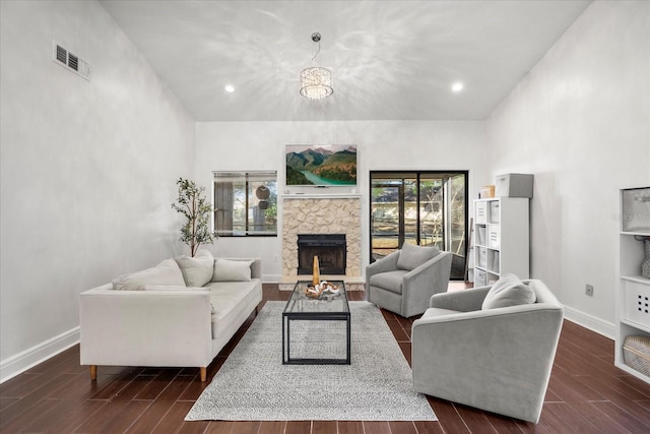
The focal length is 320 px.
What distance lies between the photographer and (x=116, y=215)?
3979 mm

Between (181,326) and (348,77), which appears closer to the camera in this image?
(181,326)

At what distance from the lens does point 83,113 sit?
3.45 metres

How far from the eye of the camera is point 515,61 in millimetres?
4594

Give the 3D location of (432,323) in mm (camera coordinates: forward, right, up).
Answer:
(2137, 708, -705)

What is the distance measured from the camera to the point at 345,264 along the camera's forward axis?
20.0ft

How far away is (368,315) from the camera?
401 centimetres

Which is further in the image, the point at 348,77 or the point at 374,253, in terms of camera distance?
the point at 374,253

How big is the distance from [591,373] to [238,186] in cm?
571

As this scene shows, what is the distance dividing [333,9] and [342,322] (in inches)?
144

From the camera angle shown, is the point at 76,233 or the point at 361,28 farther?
the point at 361,28

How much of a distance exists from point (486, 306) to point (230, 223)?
5144 millimetres

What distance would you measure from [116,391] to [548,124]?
5526mm

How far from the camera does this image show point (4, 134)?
2594 millimetres

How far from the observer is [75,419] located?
6.66 feet

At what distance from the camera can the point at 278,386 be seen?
2363mm

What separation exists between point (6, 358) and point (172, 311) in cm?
144

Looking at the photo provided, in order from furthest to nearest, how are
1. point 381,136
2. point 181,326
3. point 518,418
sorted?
point 381,136 → point 181,326 → point 518,418

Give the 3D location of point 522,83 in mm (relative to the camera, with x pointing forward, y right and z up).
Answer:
(4941, 3020, 2034)

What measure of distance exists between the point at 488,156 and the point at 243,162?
4656mm

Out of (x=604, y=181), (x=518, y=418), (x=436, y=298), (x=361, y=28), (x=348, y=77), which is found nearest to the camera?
(x=518, y=418)

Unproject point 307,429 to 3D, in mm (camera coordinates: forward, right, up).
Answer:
(1914, -105, -1257)

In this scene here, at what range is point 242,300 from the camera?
3.27 m
